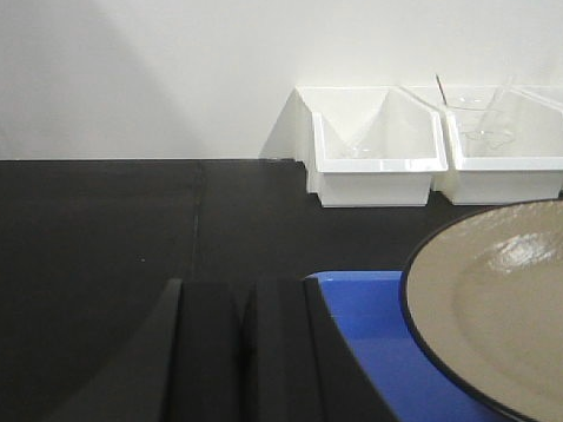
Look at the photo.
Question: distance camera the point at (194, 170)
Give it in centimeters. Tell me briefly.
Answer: The z-distance from the camera to the point at (194, 170) is 82.1 cm.

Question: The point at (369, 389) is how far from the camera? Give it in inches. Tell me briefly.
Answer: The point at (369, 389) is at a depth of 3.3 in.

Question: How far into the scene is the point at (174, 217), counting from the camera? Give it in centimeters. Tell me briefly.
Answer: The distance from the camera to the point at (174, 217) is 66.6 cm.

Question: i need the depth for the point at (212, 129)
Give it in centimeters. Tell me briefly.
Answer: From the lens, the point at (212, 129) is about 85.9 cm away.

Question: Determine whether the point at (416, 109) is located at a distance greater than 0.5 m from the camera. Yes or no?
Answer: yes

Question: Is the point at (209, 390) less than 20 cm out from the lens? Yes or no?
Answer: yes

